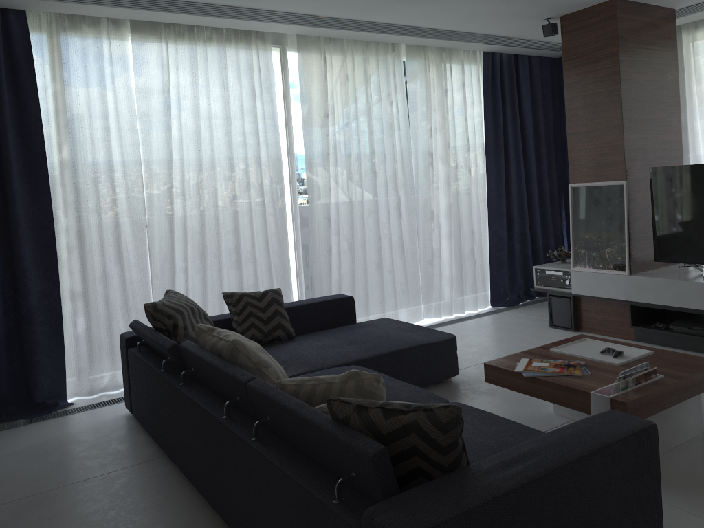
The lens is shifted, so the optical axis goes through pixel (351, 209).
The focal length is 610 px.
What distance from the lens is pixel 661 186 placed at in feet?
14.6

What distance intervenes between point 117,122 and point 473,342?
314 cm

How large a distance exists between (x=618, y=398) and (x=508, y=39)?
3.83 m

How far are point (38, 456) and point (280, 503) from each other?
1.97m

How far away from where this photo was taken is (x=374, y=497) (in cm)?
161

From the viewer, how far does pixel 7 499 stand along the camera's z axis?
8.95ft

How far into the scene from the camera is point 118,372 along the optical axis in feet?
13.8

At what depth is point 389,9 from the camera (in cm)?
435

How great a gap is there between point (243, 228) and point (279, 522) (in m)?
3.03

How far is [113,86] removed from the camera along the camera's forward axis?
4176mm

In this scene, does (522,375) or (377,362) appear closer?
(522,375)

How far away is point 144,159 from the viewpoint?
14.1ft

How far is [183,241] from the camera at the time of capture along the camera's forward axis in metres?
4.45

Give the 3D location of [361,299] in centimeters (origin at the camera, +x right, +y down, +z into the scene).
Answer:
(8, 77, 525)

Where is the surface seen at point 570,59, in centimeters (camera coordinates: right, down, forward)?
(174, -120, 483)

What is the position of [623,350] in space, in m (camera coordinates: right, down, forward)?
(1.41, 0.73, 3.16)

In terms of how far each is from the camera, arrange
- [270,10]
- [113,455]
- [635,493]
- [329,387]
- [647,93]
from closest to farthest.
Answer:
[635,493]
[329,387]
[113,455]
[270,10]
[647,93]

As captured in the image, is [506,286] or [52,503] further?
[506,286]

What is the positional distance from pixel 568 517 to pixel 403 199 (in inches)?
157

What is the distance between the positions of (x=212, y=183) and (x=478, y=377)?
2.37 meters

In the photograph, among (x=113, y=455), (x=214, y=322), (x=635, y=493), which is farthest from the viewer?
(x=214, y=322)

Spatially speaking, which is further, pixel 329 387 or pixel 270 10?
pixel 270 10

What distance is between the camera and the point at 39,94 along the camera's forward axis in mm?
3980
